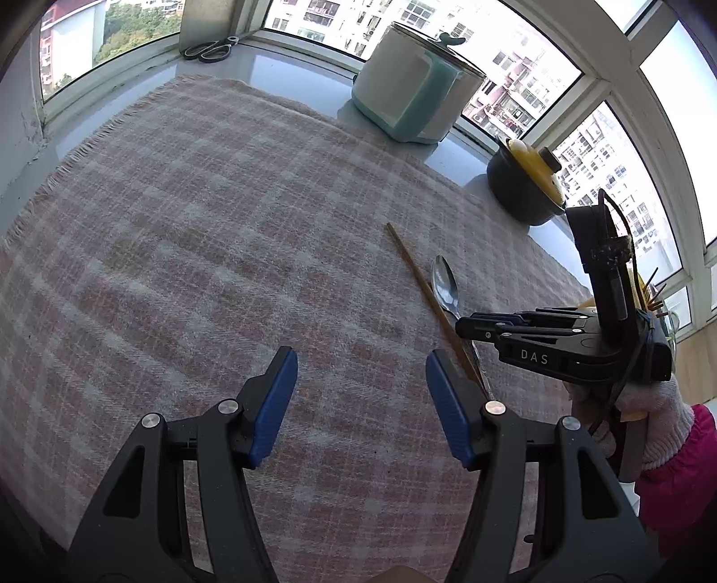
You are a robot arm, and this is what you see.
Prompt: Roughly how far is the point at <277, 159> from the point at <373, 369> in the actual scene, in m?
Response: around 0.210 m

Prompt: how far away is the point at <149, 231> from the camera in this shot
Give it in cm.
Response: around 16.1 cm

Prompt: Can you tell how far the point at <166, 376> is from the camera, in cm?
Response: around 13.0 cm

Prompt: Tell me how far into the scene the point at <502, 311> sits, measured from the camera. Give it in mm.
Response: around 277 mm

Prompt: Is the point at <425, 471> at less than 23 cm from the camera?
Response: yes

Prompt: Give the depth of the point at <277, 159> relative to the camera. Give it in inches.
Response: around 9.6 in

